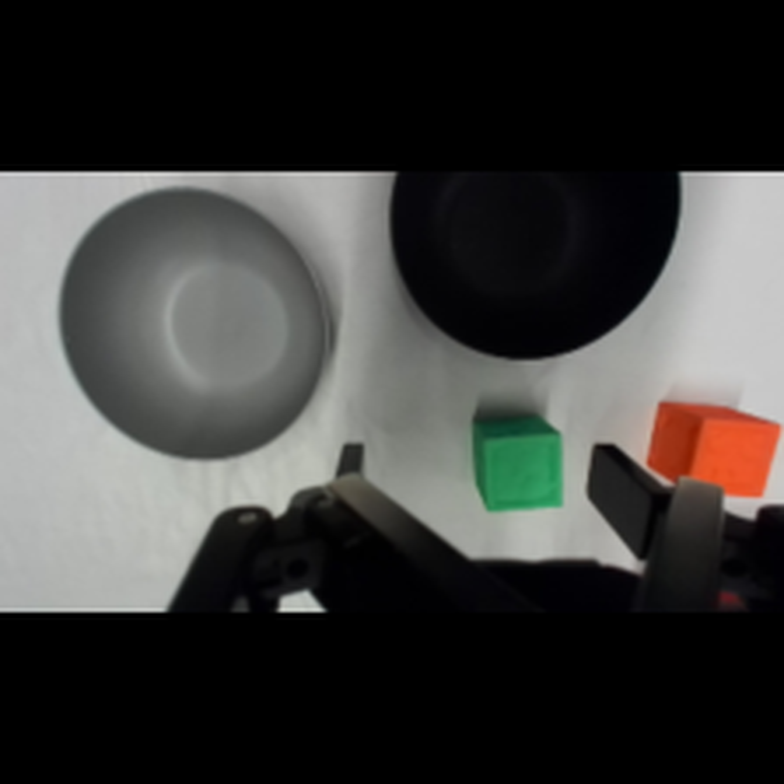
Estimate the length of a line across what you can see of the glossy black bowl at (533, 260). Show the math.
Actual span ≈ 16.1 cm
Edges: (400, 266), (663, 266)
Span in pixels = 663 − 400 = 263 px
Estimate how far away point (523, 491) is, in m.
0.302
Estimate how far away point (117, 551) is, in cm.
37.2
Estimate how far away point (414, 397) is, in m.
0.340
